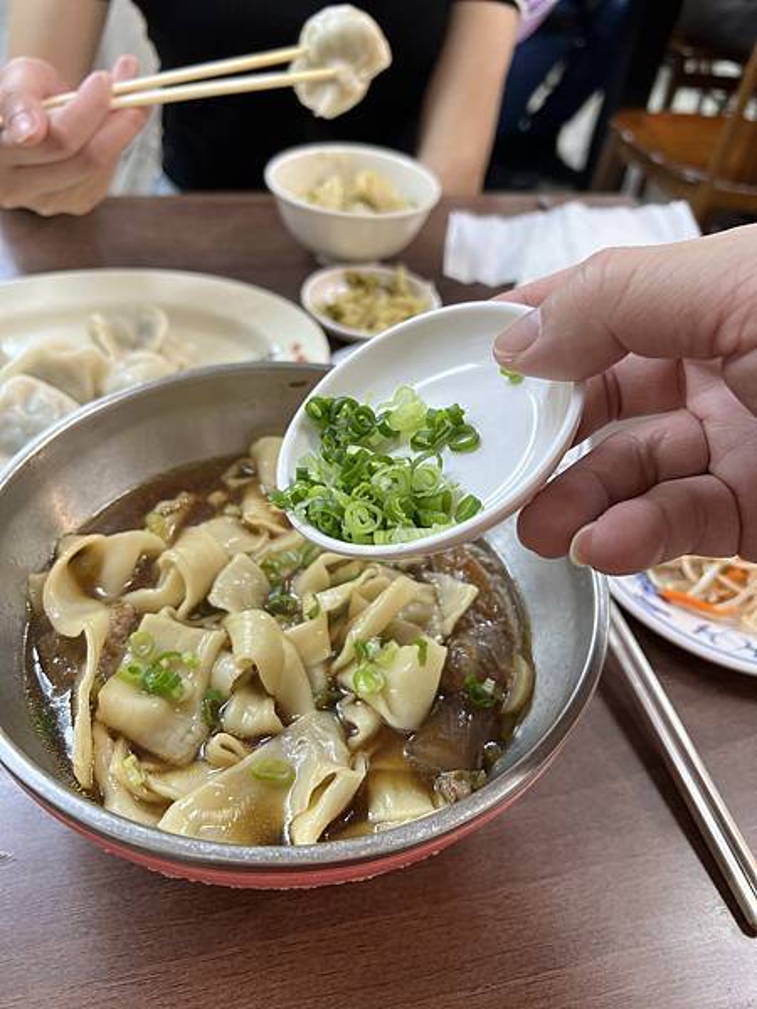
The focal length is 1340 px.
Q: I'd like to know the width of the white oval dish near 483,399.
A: 0.101 m
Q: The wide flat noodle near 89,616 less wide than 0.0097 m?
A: No.
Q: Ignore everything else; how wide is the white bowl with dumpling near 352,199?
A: About 0.092 m.
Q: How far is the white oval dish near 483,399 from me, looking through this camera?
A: Depth: 0.464 m.
